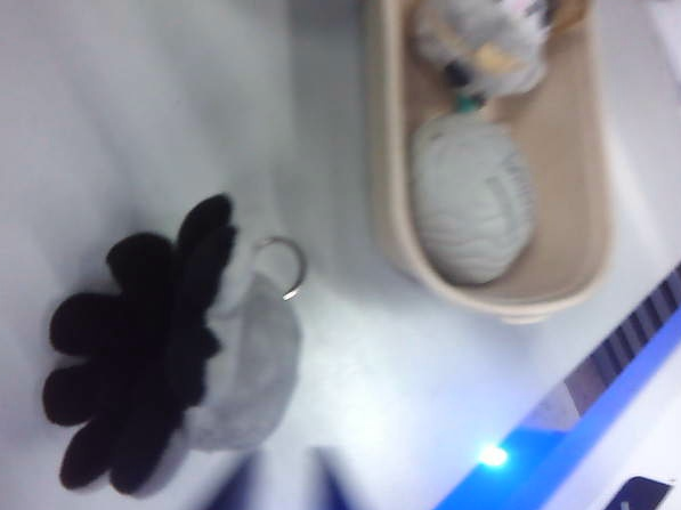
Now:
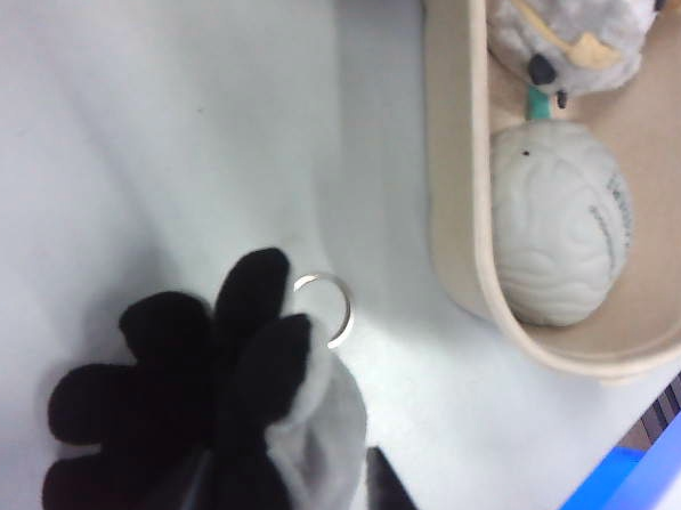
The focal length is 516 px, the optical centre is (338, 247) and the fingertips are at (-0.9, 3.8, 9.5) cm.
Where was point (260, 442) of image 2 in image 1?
[199, 320]
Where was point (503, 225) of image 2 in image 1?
[420, 195]
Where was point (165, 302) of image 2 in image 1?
[141, 240]
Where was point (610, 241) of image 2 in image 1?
[507, 206]
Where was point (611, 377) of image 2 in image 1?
[514, 315]
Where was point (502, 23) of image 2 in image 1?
[422, 38]
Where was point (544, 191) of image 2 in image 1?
[451, 166]
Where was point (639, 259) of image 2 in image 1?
[545, 232]
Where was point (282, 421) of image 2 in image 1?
[215, 303]
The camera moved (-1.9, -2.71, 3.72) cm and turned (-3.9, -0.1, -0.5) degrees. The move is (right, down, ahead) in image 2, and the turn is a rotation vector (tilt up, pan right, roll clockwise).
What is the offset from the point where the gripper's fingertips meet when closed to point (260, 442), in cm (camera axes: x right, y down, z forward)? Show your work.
Same point in image 1: (199, 320)
Lens distortion: small
Corrected for the turn = (199, 320) rotated by (3.9, 0.1, 0.5) degrees = (200, 283)
Parallax in y = 283 − 442 = -159 px
Pixels from centre = 283 − 247 = 36 px
Depth = (focal length × move down − pixels from centre × move ahead) ÷ parallax = (516 × (-2.71) − 36 × 3.72) ÷ (-159) = (-1398.36 − 133.92) ÷ (-159) = -1532.28 ÷ (-159) = 9.6 cm
Right of the camera = (x − centre x) × depth ÷ focal length = (260 − 338) × 9.6 ÷ 516 = -1.5 cm
Down from the camera = (y − centre y) × depth ÷ focal length = (442 − 247) × 9.6 ÷ 516 = 3.6 cm
From the fingertips = (right, down, depth) − fingertips = (-1.5, 3.6, 9.6) − (-0.9, 3.8, 9.5) = (-0.6, -0.2, 0.1) cm
If I closed now, would that point be between the fingertips? yes
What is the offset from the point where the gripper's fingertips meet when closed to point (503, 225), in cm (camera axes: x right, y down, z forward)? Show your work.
Same point in image 1: (420, 195)
Lens distortion: small
Corrected for the turn = (420, 195) rotated by (3.9, 0.1, 0.5) degrees = (422, 160)
Parallax in x = 422 − 503 = -81 px
Pixels from centre = 422 − 338 = 84 px
Depth = (focal length × move right − pixels from centre × move ahead) ÷ parallax = (516 × (-1.9) − 84 × 3.72) ÷ (-81) = (-980.4 − 312.48) ÷ (-81) = -1292.88 ÷ (-81) = 16.0 cm
Right of the camera = (x − centre x) × depth ÷ focal length = (503 − 338) × 16.0 ÷ 516 = 5.1 cm
Down from the camera = (y − centre y) × depth ÷ focal length = (225 − 247) × 16.0 ÷ 516 = -0.7 cm
From the fingertips = (right, down, depth) − fingertips = (5.1, -0.7, 16.0) − (-0.9, 3.8, 9.5) = (6.0, -4.5, 6.5) cm
If I closed now, would that point be between the fingertips? no
